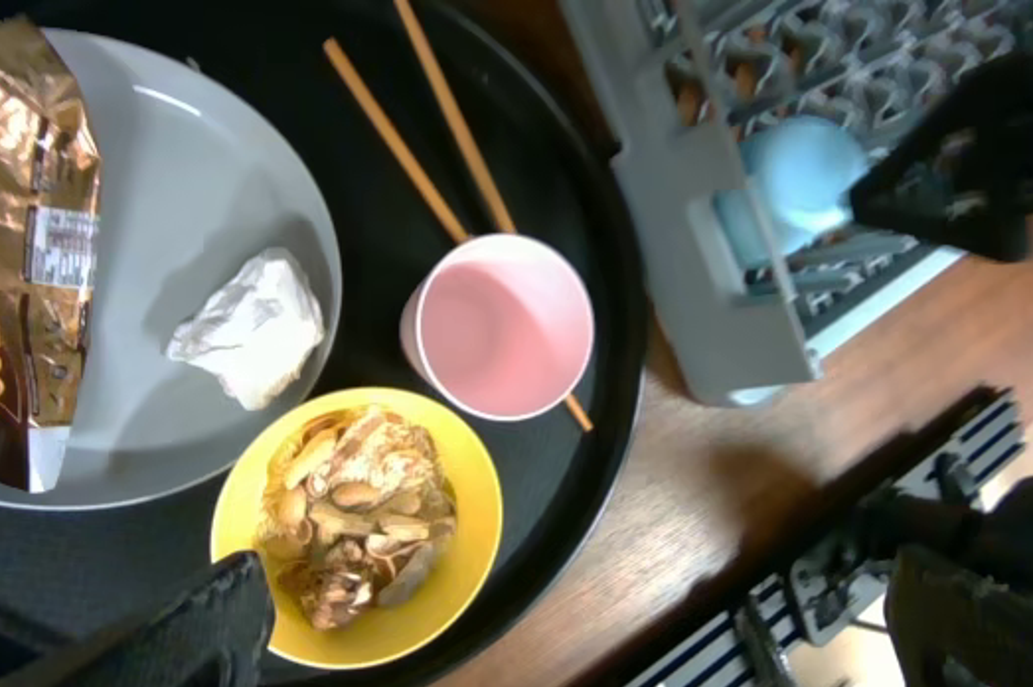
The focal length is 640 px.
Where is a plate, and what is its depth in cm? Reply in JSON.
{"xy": [212, 198], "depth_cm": 28.6}
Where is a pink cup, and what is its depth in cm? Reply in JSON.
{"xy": [496, 328], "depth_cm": 30.1}
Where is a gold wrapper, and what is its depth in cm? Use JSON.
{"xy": [32, 190], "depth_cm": 23.6}
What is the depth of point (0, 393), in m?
0.23
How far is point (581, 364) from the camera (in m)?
0.27
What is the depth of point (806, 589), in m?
0.42
